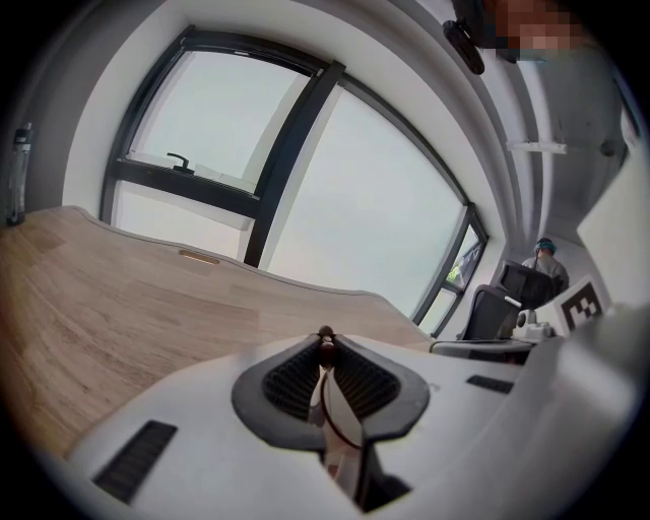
Relative to the camera, the thin spoon at pixel 326,359 sits at a depth of 3.5 inches.
Between the point at 410,212 and the point at 399,362, the one that lies farther from the camera is the point at 410,212.
Looking through the camera, the point at 453,290 is about 66.4 inches away.
From the lens, the point at 441,252 is about 52.9 inches away.
Along the camera's viewing axis, the point at 432,236 is 47.7 inches out.
Comparing the point at 445,217 with the point at 378,304, the nearer to the camera is the point at 378,304.
A straight line from the thin spoon at pixel 326,359 to the point at 445,217 would be 65.2 inches long.
Taking depth into account, the point at 378,304 and the point at 453,290 are 76.0 inches apart.
